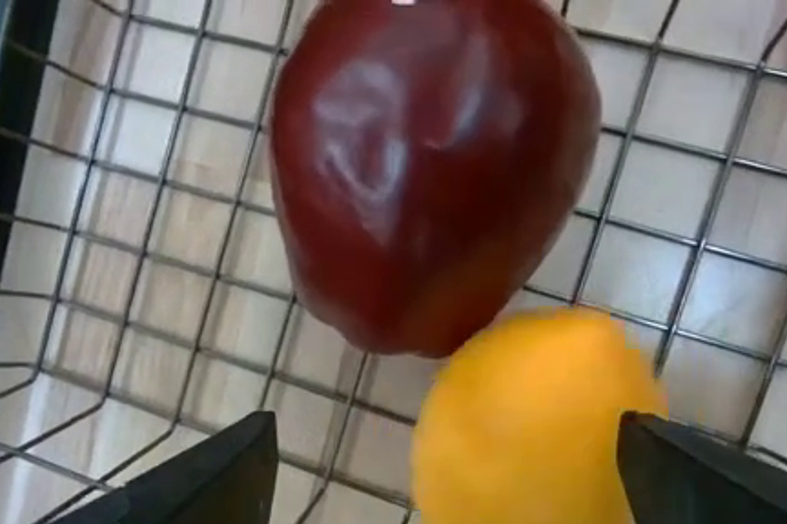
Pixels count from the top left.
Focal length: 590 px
- Scrolling through this picture from its upper end, which of the red pepper at (434, 120) or the orange fruit at (520, 497) do you come across first?
= the red pepper
- If a loop walks image rows from top to bottom, which of the red pepper at (434, 120) or the orange fruit at (520, 497) does it hit last?
= the orange fruit
